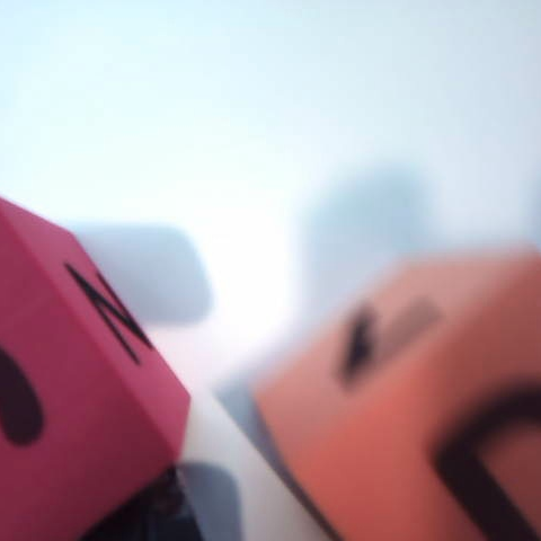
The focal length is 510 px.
The orange cube at (x=419, y=395) is located 2.0 inches from the end effector's fingertips.
